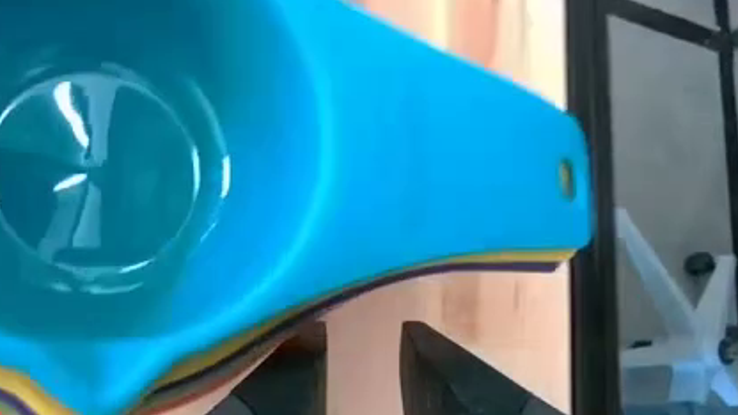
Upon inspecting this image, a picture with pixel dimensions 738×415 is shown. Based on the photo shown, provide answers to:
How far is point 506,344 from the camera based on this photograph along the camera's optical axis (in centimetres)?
17.7

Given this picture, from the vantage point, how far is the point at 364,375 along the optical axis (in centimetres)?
15.2

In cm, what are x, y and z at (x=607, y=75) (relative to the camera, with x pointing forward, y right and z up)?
(21.8, 8.5, 4.7)

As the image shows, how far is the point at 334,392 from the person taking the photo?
0.147 metres

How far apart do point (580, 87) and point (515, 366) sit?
0.101m

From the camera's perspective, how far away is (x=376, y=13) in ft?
0.576

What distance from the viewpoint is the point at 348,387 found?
149 millimetres

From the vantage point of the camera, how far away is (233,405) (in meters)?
0.068

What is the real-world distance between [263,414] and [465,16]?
15.8 cm

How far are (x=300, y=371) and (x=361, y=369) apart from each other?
2.96 inches

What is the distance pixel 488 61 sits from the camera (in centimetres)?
19.3

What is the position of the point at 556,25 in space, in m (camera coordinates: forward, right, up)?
(0.212, 0.065, 0.063)

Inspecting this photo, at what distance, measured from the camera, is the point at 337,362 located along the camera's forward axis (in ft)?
0.490

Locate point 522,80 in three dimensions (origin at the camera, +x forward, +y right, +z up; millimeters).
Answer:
(199, 50, 42)

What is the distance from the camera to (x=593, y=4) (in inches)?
8.73
